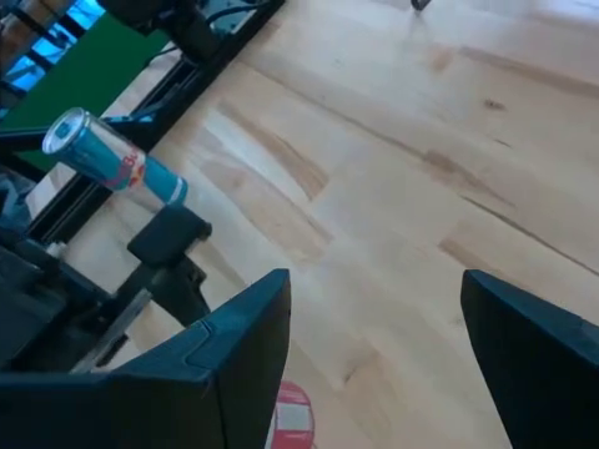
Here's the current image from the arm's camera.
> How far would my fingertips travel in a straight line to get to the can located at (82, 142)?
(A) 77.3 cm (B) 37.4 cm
B
